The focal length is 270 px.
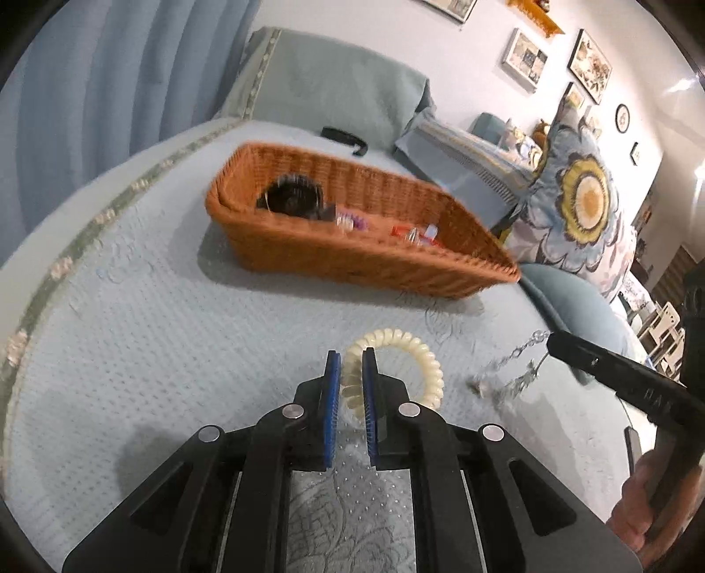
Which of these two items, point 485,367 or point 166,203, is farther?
point 166,203

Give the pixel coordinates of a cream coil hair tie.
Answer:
[397, 353]

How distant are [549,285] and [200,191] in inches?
22.52

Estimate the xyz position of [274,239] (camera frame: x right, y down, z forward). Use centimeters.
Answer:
(-5.0, -3.4, 16.8)

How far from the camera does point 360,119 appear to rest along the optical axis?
96.2 centimetres

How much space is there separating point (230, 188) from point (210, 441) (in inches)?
6.82

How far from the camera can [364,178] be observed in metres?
0.322

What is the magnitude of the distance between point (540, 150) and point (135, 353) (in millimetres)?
1707

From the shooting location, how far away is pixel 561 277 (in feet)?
1.325

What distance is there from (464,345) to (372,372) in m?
0.158

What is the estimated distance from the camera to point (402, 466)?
66 millimetres

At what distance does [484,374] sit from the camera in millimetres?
208

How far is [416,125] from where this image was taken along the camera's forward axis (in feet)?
3.219

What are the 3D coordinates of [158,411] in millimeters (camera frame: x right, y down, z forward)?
(-100, 62, 104)

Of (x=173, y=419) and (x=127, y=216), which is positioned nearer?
(x=173, y=419)

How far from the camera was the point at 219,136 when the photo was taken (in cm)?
51.3

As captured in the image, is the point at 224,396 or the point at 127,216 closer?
the point at 224,396

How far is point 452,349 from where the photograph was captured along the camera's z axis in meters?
0.218
